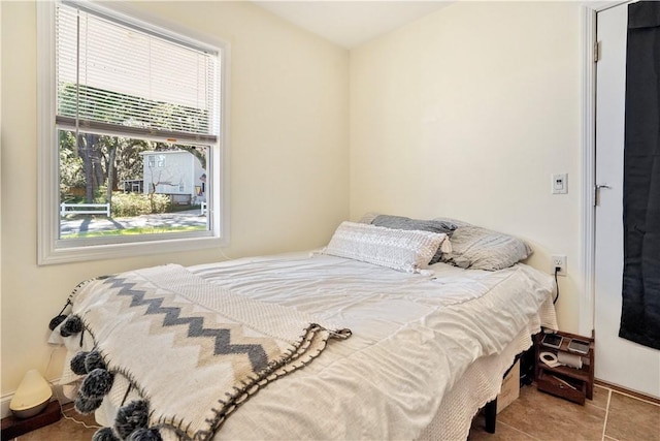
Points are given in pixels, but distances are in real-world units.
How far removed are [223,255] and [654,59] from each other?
2.72m

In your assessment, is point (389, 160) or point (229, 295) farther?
point (389, 160)

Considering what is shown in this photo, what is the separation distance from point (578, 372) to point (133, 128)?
2.86 meters

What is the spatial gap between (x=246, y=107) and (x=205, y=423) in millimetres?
2210

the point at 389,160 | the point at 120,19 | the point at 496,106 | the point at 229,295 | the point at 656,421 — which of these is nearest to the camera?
the point at 229,295

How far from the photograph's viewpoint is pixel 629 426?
61.7 inches

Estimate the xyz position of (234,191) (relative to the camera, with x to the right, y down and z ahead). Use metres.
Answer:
(-0.69, -0.21, 2.40)

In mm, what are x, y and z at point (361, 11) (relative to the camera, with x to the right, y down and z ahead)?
(239, -1583, 2531)

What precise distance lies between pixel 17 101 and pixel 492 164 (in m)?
2.70

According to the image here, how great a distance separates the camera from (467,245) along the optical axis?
2.11 m

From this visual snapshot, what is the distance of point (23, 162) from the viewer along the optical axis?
1.61 meters

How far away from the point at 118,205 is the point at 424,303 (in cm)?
183

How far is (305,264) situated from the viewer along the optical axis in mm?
2029

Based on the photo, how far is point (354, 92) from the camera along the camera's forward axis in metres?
3.15

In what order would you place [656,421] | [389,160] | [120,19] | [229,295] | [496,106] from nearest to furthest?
[229,295] → [656,421] → [120,19] → [496,106] → [389,160]

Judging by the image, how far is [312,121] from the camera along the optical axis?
288cm

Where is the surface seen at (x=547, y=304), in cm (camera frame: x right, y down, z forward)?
(129, 50, 198)

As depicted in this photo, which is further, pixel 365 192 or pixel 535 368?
pixel 365 192

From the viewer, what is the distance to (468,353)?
1.13 m

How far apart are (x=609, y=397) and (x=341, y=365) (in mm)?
1856

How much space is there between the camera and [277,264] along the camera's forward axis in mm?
2020

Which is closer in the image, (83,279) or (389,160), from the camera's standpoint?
(83,279)

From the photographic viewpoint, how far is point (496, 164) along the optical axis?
226cm
